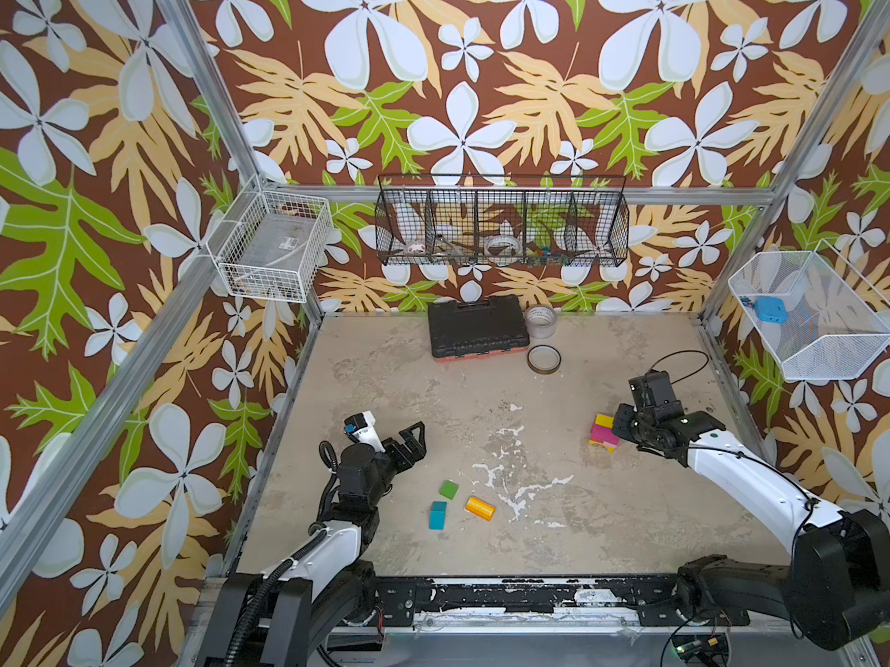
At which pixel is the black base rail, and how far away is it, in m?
(657, 601), 0.754 m
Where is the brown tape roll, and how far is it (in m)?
(544, 359), 1.113 m
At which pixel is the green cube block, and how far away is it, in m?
(449, 489), 0.895 m
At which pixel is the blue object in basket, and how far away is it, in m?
(773, 309), 0.872 m
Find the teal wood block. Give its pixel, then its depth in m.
(438, 509), 0.866 m
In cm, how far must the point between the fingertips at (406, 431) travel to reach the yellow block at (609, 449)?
46.1
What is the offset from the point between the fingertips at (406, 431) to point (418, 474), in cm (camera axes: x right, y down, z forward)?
1.7, 10.7, 4.5
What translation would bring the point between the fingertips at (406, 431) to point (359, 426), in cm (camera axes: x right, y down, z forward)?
-6.5, -3.0, -11.1
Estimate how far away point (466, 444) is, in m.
0.968
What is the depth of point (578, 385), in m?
1.054
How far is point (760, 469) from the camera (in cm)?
51.5
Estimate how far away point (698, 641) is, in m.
0.753
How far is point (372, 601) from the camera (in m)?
0.683
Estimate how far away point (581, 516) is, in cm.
86.4
